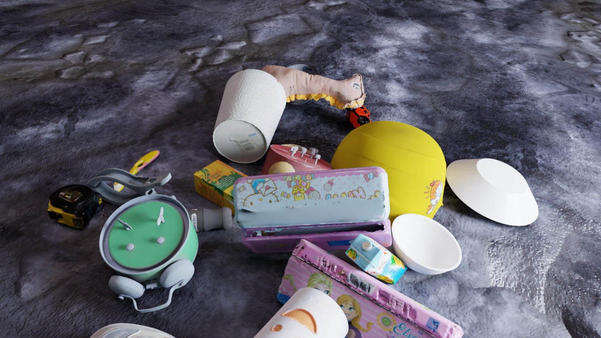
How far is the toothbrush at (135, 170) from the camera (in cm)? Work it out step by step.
Edge pixels: (114, 189), (156, 150)
Physical size across the view ≈ 10.7 cm
Size in the image = sqrt((156 - 114)^2 + (189 - 150)^2) = 57 px
Focal length ≈ 430 px
Depth = focal length * physical size / size in the image = 430 * 10.7 / 57 = 80.7 cm
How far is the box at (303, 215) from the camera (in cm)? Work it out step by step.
Edge pixels: (234, 215), (389, 206)
Physical size across the view ≈ 21.5 cm
Size in the image = sqrt((389 - 234)^2 + (215 - 206)^2) = 155 px
Depth = focal length * physical size / size in the image = 430 * 21.5 / 155 = 59.6 cm
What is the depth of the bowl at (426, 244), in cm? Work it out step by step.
Edge pixels: (392, 246), (460, 246)
Physical size across the view ≈ 10.2 cm
Size in the image = 460 - 392 = 68 px
Depth = focal length * physical size / size in the image = 430 * 10.2 / 68 = 64.5 cm
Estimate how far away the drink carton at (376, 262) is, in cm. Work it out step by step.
Edge pixels: (351, 242), (400, 277)
Physical size across the view ≈ 8.2 cm
Size in the image = sqrt((400 - 351)^2 + (277 - 242)^2) = 60 px
Depth = focal length * physical size / size in the image = 430 * 8.2 / 60 = 58.8 cm
